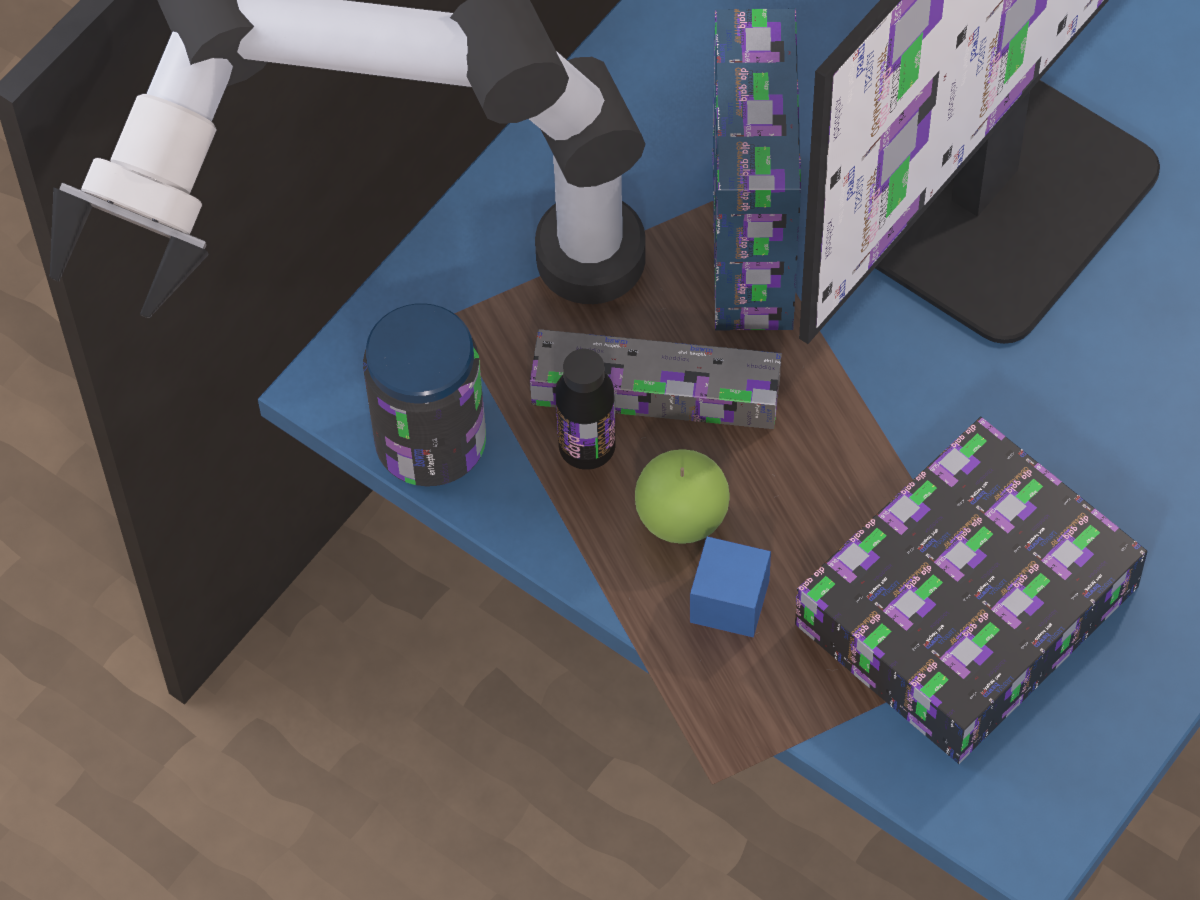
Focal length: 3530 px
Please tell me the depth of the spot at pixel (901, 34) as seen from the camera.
7.6 feet
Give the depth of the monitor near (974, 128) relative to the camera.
8.5 feet
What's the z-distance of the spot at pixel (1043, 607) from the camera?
8.3 feet
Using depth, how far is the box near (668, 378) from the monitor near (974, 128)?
1.0 feet
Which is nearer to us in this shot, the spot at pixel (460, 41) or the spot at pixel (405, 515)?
the spot at pixel (460, 41)
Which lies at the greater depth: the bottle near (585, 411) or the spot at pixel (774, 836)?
the spot at pixel (774, 836)
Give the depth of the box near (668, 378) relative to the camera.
8.7 feet
